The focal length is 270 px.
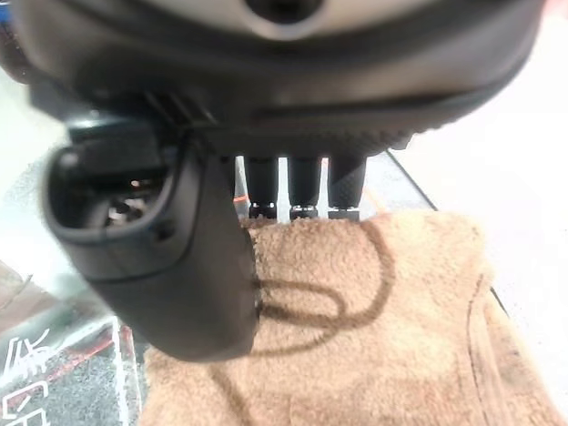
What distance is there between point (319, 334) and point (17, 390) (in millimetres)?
177

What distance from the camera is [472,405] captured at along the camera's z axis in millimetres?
113

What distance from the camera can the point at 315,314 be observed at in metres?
0.132

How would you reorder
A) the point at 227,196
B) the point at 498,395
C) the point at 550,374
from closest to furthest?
the point at 227,196, the point at 498,395, the point at 550,374

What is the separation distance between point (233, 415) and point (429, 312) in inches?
3.98

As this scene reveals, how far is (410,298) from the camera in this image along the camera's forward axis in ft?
0.431

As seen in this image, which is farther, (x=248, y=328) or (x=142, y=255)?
(x=248, y=328)

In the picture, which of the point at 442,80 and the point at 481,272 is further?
the point at 481,272

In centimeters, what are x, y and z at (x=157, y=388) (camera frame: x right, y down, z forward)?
(-5.9, 8.2, 12.4)

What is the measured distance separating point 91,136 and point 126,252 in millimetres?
20

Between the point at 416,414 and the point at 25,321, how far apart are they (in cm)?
23.7

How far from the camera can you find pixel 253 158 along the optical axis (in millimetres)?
121

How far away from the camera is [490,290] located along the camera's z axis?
0.464ft

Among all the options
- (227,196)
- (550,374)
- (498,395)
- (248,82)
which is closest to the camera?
(248,82)

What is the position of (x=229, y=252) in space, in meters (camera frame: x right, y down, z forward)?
(-0.014, 0.010, 0.071)

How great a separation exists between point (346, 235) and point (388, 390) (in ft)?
0.239

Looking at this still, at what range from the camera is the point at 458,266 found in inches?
5.29

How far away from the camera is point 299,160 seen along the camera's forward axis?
4.81 inches

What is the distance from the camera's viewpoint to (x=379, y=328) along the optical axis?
12.8 centimetres

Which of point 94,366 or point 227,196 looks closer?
point 227,196

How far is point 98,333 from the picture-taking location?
0.166m

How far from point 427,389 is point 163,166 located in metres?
0.137

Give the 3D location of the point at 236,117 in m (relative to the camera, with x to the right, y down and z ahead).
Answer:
(-0.009, -0.018, 0.053)
